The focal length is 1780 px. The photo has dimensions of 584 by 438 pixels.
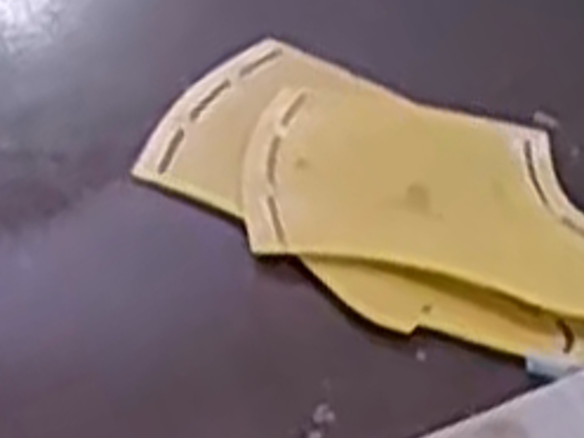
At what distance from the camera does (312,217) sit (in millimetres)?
442

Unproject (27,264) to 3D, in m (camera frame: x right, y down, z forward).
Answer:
(-0.062, 0.011, 0.423)

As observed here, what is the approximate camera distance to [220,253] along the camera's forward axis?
0.436m

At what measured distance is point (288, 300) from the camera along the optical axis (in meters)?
0.427

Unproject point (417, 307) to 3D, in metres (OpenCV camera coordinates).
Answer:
(0.029, 0.021, 0.417)

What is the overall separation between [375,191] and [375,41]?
32.0 centimetres

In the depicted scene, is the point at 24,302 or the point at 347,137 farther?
the point at 347,137

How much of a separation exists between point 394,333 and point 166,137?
99 mm

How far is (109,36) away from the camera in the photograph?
2.259ft

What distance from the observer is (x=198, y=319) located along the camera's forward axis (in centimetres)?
41.3

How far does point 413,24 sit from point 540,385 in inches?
15.54

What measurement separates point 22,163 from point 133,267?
0.050 metres

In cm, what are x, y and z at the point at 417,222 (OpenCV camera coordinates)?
(3.1, 0.1, 43.8)

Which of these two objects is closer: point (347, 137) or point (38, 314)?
point (38, 314)

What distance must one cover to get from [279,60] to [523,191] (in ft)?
0.314

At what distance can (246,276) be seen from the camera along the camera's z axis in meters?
0.431

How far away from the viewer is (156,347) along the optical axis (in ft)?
1.311

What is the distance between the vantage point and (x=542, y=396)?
0.390m

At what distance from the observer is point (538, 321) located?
41.3 cm
